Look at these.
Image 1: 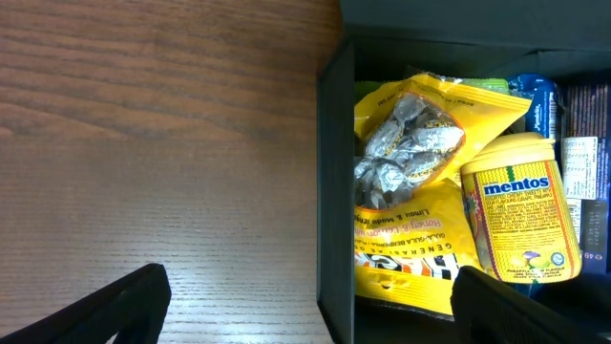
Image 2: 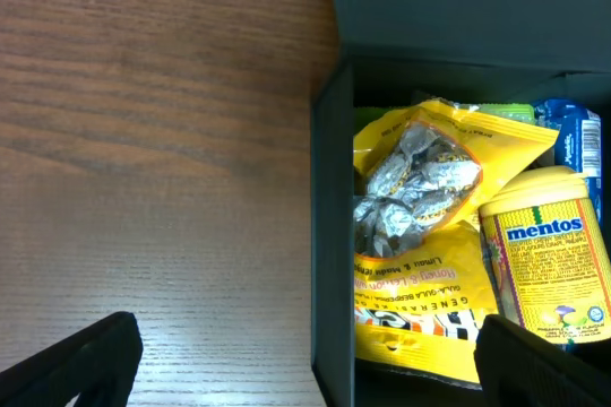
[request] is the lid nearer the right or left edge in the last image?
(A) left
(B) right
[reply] B
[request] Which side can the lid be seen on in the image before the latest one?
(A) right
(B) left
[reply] A
